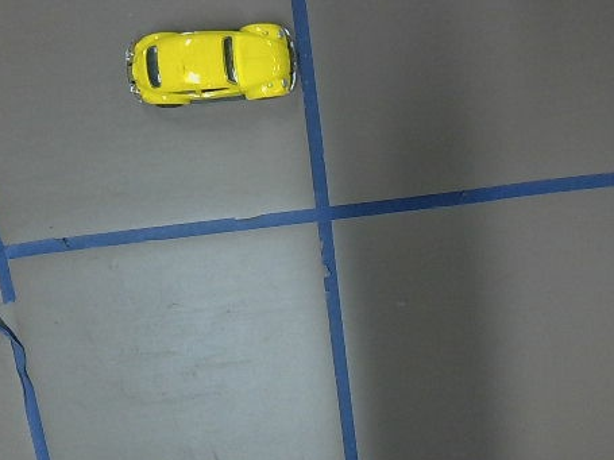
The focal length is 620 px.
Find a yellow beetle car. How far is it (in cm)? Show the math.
Position in the image: (209, 65)
Edges: (129, 71), (293, 58)
Size in the image = √((293 − 129)² + (71 − 58)²) = 165 px
Actual size ≈ 11.1 cm
Distance = focal length × actual size / size in the image = 620 × 11.1 / 165 = 41.7 cm
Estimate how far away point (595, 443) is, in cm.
49.2
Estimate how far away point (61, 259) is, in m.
0.47
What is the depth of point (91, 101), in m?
0.44
